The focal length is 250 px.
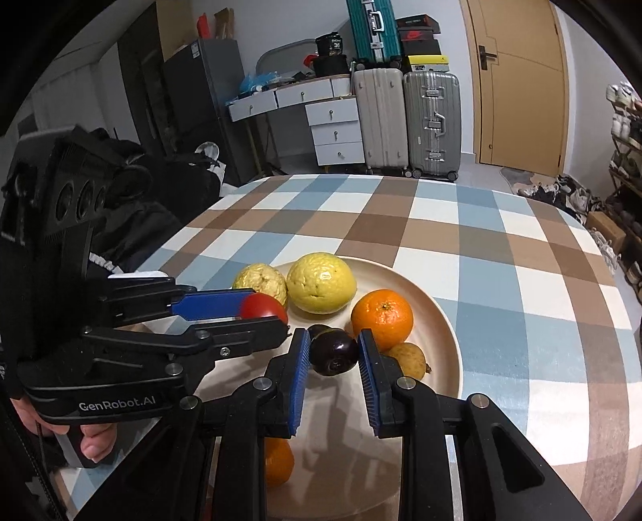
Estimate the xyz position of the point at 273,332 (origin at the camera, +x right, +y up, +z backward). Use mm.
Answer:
(-36, -33, -145)

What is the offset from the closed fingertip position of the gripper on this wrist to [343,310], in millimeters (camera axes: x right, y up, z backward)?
(8, 9, -77)

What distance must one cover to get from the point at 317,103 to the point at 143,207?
4.757 feet

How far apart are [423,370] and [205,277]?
0.885ft

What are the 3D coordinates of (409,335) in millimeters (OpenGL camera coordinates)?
(56, -43, -173)

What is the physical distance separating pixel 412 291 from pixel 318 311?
7.4 cm

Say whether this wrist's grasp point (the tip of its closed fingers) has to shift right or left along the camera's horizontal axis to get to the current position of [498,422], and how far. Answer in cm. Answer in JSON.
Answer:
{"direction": "right", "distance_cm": 4.7}

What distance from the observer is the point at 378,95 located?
1272mm

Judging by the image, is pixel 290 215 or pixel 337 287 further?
pixel 290 215

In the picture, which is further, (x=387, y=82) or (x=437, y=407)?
(x=387, y=82)

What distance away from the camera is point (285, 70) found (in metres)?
1.552

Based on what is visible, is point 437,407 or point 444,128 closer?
point 437,407

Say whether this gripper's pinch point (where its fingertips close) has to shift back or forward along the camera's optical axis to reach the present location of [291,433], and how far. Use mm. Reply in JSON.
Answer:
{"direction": "back", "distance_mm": 68}

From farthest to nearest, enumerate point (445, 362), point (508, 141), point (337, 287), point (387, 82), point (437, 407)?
point (508, 141), point (387, 82), point (337, 287), point (445, 362), point (437, 407)

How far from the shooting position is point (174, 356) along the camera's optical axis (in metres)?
0.096

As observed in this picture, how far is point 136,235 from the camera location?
501 mm

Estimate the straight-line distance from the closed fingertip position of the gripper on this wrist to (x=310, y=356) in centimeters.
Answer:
1.5

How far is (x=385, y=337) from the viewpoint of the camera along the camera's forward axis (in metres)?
0.155

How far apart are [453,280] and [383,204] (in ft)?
0.569

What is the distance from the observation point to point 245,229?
36.0cm

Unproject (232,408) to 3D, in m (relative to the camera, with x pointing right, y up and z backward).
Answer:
(-0.029, -0.038, -0.061)

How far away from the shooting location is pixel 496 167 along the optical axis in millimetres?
1712

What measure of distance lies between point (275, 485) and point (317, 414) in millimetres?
59

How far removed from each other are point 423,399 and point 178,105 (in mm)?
2643

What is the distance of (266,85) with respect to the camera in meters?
1.464

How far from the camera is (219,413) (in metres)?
0.063

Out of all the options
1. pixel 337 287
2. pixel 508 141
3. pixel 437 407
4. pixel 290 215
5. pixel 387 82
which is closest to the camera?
pixel 437 407
